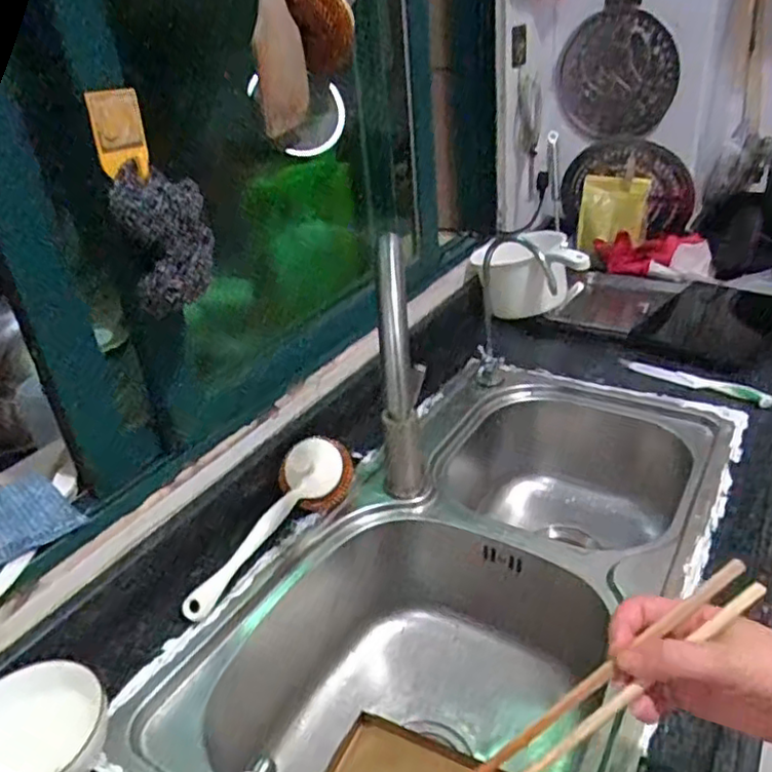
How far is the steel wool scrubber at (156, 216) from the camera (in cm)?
59.1
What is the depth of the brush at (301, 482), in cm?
71.7
